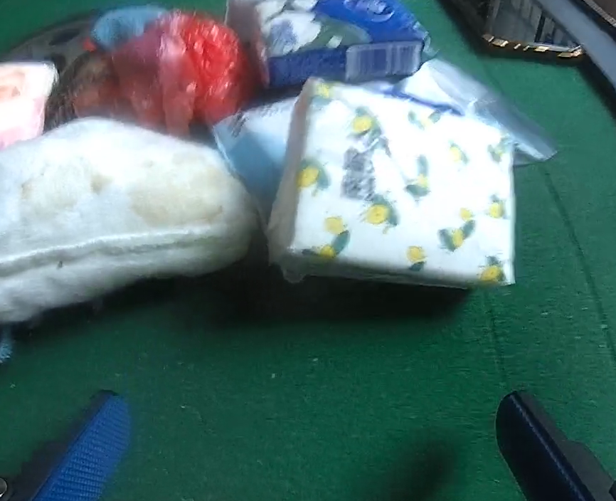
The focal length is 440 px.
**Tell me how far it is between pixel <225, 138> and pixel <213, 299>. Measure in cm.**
About 6 centimeters

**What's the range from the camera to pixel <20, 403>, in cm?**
About 13 centimeters

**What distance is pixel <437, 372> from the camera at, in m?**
About 0.13 meters

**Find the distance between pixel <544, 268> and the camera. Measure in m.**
About 0.15 meters

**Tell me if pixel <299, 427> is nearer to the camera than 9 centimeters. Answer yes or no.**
No

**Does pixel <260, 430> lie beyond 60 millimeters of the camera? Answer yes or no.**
Yes

